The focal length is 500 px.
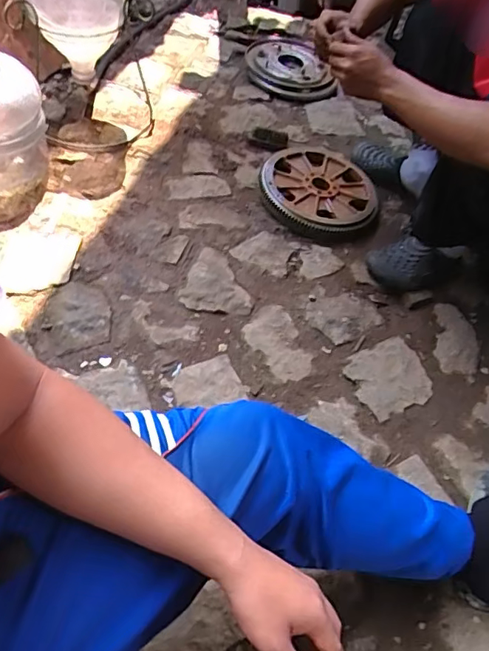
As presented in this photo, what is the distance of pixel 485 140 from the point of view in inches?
34.73

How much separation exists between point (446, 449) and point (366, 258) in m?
0.479

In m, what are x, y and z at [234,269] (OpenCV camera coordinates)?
(-0.023, -0.133, 1.187)

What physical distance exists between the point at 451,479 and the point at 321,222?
65.8 centimetres

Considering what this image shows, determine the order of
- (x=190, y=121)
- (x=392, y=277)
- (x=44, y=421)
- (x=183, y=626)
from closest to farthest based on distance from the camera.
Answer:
(x=44, y=421) → (x=183, y=626) → (x=392, y=277) → (x=190, y=121)

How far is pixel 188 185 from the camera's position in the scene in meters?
1.356

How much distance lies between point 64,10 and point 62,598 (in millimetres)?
1134

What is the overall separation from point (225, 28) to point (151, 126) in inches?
22.94

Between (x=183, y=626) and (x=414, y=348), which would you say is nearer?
(x=183, y=626)

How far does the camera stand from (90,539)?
0.448 m

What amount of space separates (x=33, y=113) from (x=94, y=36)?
0.726 ft

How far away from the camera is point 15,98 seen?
3.487ft

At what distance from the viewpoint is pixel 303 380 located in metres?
1.031

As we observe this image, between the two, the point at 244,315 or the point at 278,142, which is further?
the point at 278,142

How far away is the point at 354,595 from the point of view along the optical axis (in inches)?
31.40

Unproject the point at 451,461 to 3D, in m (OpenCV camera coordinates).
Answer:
(0.392, 0.258, 0.955)

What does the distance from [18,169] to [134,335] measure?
0.569m

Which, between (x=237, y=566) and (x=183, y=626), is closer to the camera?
(x=237, y=566)

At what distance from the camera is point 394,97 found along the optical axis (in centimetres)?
83.9

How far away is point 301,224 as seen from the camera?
1257mm

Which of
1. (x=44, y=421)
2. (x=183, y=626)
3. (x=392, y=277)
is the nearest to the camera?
(x=44, y=421)

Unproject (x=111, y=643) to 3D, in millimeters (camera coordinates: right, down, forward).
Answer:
(-115, 275, 437)

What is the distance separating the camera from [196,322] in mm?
1083
